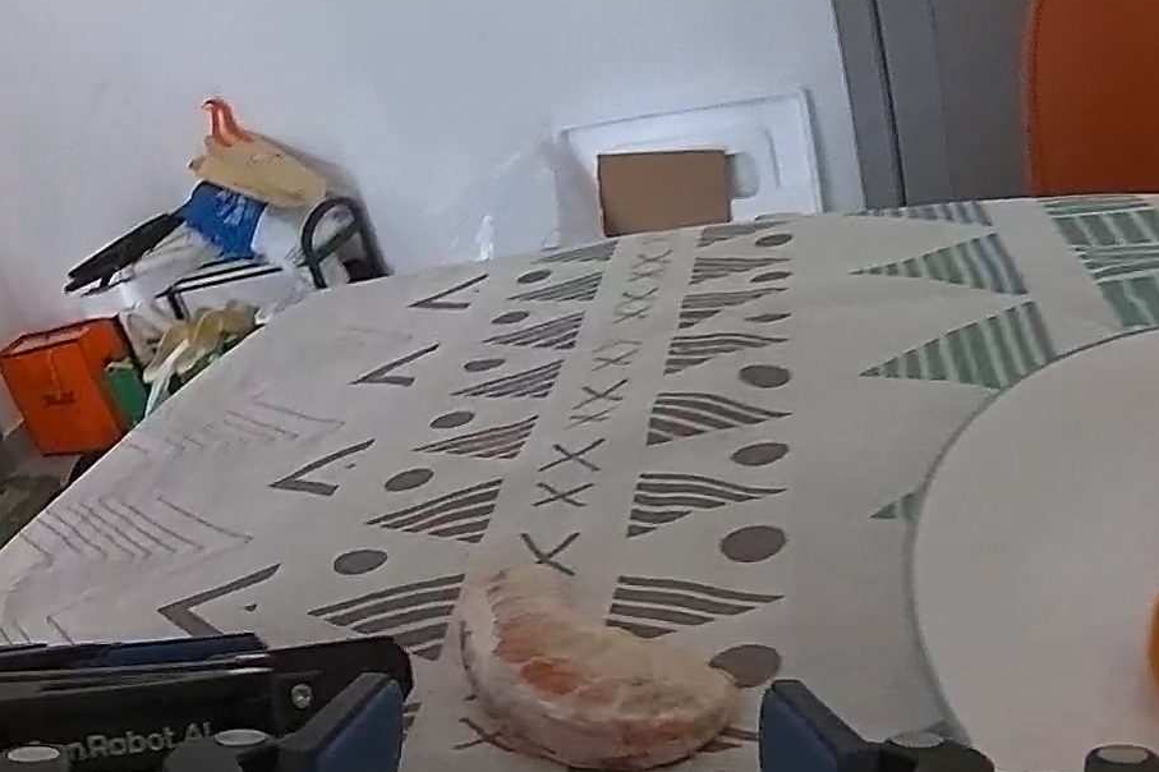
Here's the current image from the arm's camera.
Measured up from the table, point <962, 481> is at 1.4 inches.
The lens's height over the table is 6.8 inches.
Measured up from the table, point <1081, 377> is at 1.3 inches.
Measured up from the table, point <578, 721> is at 0.6 inches.
